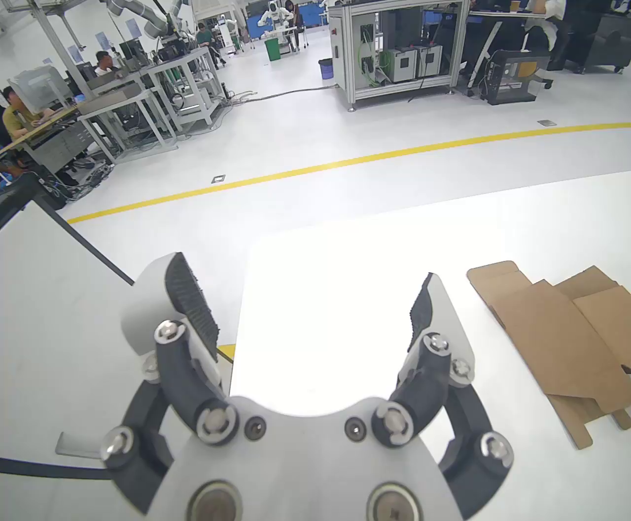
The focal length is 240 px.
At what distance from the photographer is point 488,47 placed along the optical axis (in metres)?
1.986

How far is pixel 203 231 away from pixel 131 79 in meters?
2.479

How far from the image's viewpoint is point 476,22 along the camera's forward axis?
198.3 centimetres

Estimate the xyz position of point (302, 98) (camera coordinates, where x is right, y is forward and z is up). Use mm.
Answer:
(-65, 3114, 2217)

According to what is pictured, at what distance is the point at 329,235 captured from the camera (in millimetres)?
466

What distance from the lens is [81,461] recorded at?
1.189 feet

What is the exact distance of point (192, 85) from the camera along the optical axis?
2704mm

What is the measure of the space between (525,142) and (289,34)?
5979mm

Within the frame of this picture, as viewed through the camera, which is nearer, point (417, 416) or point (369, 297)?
point (417, 416)

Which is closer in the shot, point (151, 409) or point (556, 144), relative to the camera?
point (151, 409)

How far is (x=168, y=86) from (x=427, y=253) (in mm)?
3936

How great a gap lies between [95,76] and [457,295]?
4575mm

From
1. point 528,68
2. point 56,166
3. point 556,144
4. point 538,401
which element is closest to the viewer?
point 538,401

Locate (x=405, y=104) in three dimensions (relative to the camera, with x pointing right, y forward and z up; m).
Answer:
(1.038, 2.436, 1.681)

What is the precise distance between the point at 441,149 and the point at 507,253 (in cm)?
179.7

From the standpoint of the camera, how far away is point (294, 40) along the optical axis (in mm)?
5253

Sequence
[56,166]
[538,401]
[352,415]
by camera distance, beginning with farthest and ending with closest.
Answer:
[56,166], [538,401], [352,415]

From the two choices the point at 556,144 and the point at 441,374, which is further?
the point at 556,144

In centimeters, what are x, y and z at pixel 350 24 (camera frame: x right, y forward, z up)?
(38.5, 201.0, 216.3)

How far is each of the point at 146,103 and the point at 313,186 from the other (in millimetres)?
2797

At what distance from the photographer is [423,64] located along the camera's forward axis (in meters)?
2.242

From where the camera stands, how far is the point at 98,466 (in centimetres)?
38.8

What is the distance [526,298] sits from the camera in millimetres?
284
